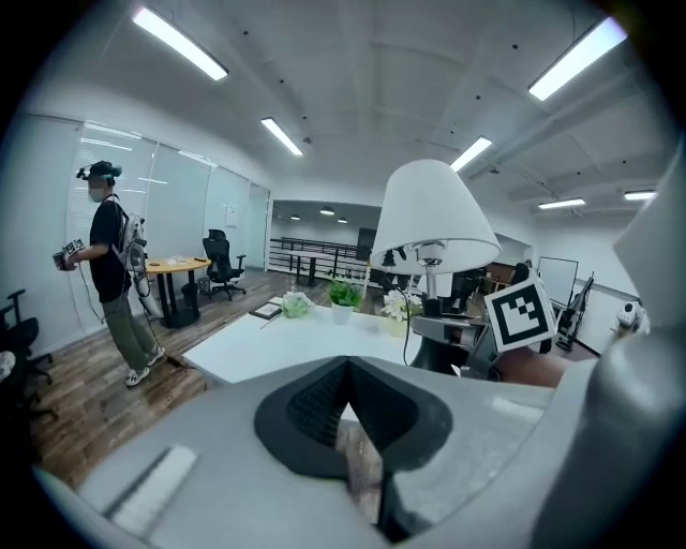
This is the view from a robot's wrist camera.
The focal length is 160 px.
**Answer this for the image: the point at (337, 324) closer to the camera than the lamp seen at (433, 213)? Answer yes or no.**
no

**For this image, is the point at (343, 315) less than 38 cm away from the camera? Answer yes or no.**
no

**Would the point at (280, 318) be more than 38 cm from the camera in this shot? Answer yes or no.**
yes

**What's the depth of the point at (366, 416) in this frame? Report lengths in centimeters. Reply in plain English.**
The point at (366, 416) sits 8.2 cm from the camera.

